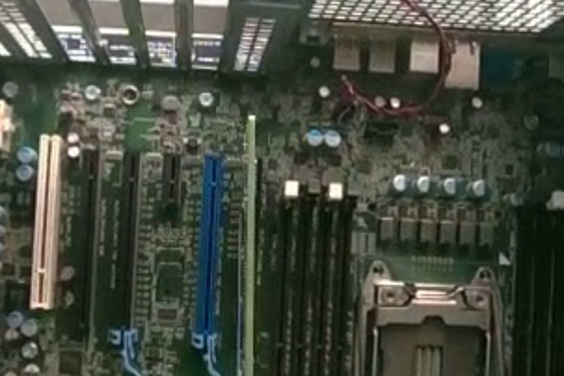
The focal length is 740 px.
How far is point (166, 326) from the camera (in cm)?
37.4
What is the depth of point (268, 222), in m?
0.377
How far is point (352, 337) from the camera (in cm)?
37.5
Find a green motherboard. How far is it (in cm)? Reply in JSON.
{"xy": [391, 267], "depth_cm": 37.8}
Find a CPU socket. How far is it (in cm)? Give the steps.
Location: (429, 347)
Opposite edges: (356, 360), (501, 367)
Size in pixels = √((501 − 356)² + (367 − 360)²) = 145 px
True size ≈ 7.6 cm
Depth = focal length × true size ÷ size in pixels = 740 × 7.6 ÷ 145 = 38.8 cm
